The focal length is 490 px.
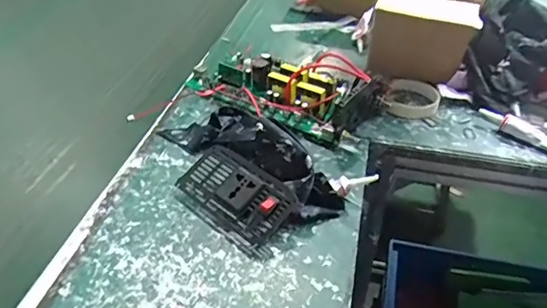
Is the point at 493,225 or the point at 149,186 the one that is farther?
the point at 493,225

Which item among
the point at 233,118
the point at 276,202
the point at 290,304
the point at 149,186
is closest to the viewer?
the point at 290,304

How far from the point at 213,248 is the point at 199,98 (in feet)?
0.896

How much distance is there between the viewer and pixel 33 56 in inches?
98.69

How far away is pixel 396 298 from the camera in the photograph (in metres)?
1.066

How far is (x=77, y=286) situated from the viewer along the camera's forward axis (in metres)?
0.448

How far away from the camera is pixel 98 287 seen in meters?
0.447

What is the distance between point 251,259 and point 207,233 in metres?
0.057

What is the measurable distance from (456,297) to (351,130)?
0.617 metres

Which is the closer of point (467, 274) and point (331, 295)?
point (331, 295)

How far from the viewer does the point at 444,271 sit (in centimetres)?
109.5

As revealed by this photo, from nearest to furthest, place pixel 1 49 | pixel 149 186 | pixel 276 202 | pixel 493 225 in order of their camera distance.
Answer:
pixel 276 202
pixel 149 186
pixel 493 225
pixel 1 49

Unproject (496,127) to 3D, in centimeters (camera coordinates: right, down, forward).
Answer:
(30.6, -3.7, 66.7)

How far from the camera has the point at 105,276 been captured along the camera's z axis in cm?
45.7

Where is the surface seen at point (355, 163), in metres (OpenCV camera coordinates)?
(0.103, 0.012, 0.607)

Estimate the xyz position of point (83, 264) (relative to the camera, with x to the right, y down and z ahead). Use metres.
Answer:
(-0.183, 0.107, 0.469)

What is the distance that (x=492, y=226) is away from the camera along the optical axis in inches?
62.63

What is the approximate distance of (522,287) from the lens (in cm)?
106.1

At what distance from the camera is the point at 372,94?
26.11 inches

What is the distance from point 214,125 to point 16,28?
7.220 feet

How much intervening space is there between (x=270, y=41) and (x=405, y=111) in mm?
295

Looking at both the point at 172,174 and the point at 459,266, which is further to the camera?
the point at 459,266

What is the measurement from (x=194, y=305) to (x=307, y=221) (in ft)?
0.488
